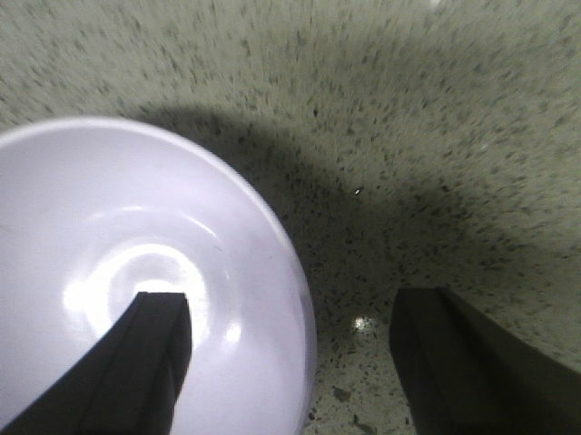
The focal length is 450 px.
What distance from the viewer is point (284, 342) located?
154 millimetres

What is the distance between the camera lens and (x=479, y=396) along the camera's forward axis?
0.075 m

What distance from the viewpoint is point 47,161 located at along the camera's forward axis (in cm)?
14.7

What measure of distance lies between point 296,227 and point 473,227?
2.87 inches

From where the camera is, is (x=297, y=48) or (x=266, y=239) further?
(x=297, y=48)

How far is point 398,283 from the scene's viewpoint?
188mm

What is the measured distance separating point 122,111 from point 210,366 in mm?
113

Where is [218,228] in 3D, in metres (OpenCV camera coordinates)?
(-0.028, 0.010, 0.170)

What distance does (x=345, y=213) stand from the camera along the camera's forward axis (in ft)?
0.620

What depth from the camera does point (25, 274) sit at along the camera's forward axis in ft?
0.566

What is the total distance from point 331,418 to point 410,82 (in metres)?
0.145

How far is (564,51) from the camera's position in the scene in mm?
186

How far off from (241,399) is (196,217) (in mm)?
70

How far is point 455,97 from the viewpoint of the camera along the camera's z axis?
187mm

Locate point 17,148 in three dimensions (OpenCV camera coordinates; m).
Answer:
(-0.084, -0.017, 0.140)

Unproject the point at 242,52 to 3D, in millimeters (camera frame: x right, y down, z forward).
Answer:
(-20, -64, 191)

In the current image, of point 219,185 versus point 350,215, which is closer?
point 219,185

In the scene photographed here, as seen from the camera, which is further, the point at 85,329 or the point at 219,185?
the point at 85,329

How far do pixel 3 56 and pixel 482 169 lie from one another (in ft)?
0.687

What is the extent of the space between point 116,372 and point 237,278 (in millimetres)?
94

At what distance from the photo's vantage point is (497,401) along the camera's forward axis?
0.074 meters
